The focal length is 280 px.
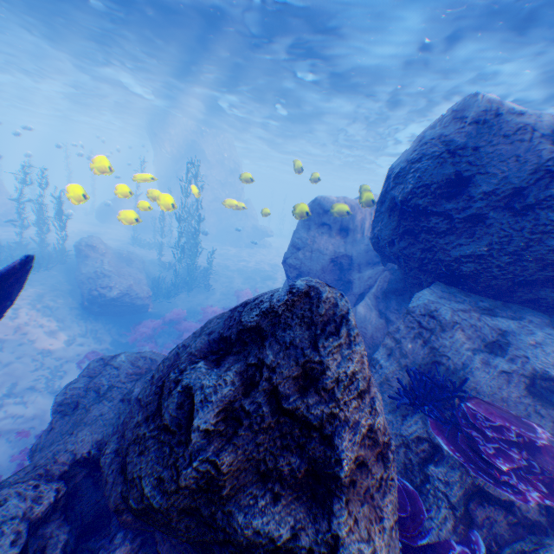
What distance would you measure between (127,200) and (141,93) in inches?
460

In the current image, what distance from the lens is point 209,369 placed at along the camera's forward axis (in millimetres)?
2508

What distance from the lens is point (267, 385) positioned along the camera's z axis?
2.28 metres

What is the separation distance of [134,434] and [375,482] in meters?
2.20

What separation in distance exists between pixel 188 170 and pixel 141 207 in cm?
977

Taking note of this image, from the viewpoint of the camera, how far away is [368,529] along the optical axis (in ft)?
6.97

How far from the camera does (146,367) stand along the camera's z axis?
18.6 ft

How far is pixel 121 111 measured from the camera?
102 ft

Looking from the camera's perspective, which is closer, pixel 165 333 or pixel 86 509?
pixel 86 509

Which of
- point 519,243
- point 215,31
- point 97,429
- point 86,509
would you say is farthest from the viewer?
point 215,31

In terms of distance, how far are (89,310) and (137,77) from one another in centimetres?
1698

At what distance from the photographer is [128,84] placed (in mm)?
21703

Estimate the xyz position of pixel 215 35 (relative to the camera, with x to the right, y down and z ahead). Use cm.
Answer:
(-280, -1112, 1273)

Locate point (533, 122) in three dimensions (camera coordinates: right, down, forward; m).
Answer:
(4.29, -2.58, 4.62)

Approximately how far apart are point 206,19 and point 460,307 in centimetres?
1465

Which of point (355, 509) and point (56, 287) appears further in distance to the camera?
point (56, 287)

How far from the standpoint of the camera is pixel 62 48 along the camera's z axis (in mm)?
17266

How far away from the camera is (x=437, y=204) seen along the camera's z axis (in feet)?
18.1

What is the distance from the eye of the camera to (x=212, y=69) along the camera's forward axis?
16406mm

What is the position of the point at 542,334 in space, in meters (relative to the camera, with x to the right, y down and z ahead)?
(4.35, 0.94, 4.54)

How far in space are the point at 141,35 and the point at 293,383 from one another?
1887 cm

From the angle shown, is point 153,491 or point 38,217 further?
point 38,217

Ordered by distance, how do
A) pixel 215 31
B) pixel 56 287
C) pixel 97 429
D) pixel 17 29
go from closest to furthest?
1. pixel 97 429
2. pixel 215 31
3. pixel 56 287
4. pixel 17 29
